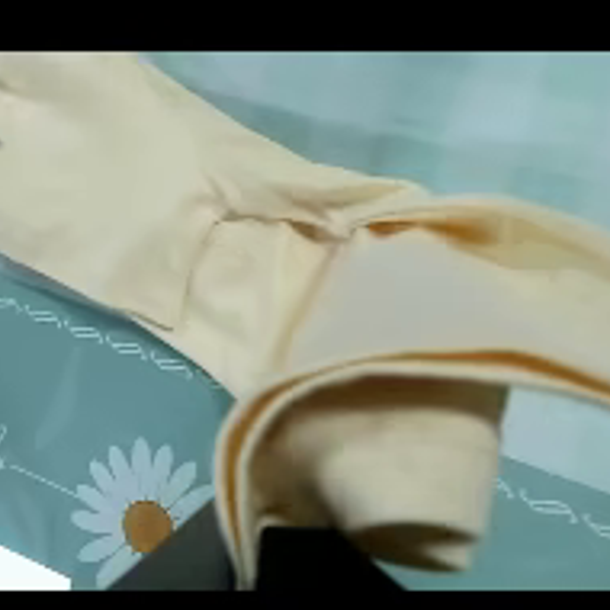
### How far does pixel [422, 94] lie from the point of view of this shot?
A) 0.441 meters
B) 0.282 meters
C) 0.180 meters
A)

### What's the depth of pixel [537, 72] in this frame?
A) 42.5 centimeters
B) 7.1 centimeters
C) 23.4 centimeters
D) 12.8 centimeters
A)

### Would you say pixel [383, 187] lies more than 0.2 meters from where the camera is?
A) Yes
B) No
A)

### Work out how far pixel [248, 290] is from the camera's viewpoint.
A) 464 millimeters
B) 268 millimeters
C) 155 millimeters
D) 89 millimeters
A)

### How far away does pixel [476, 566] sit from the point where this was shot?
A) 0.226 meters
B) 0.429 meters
B)

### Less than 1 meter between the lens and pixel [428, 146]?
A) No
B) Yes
B)

